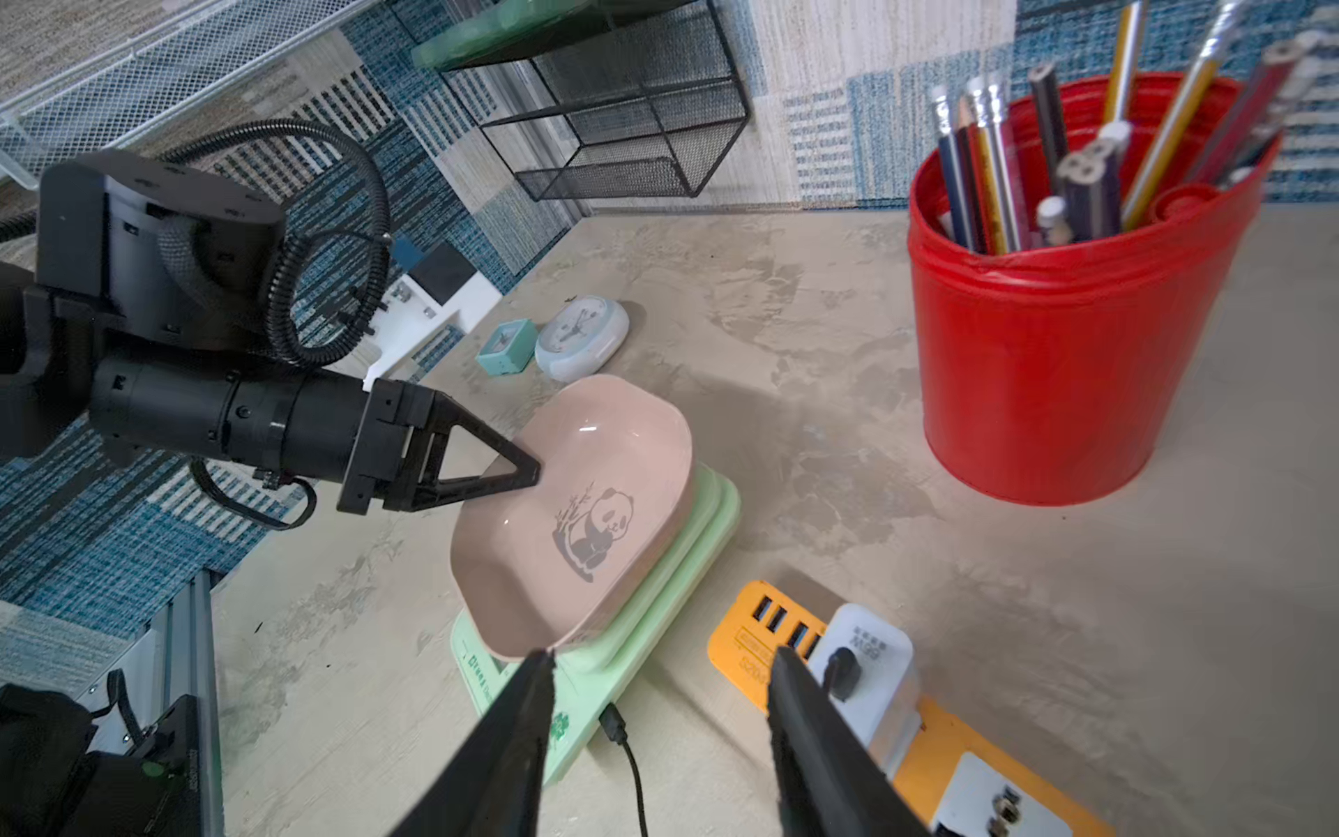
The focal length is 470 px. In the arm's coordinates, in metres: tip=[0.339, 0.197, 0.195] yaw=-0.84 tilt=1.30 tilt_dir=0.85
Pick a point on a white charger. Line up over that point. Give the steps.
White charger: at (869, 651)
Spot straight below the gripper: (828, 827)
Error right in the image ≈ 0.039 m
Error up in the image ≈ 0.036 m
Image right, in the arm's axes = (cos(yaw), sin(yaw)) = (cos(-0.84), sin(-0.84)) = (0.667, -0.745)
Image up, in the arm's axes = (-sin(yaw), cos(yaw)) = (0.745, 0.667)
Move = error right × image right + error up × image up = 0.039 × (0.667, -0.745) + 0.036 × (0.745, 0.667) = (0.053, -0.005) m
Target = tip + move = (0.339, 0.197) + (0.053, -0.005) = (0.392, 0.192) m
Distance to move = √(0.053² + (-0.005)²) = 0.053 m
Lined up before moving (within 0.02 m)? 0.053 ≥ 0.02, so no
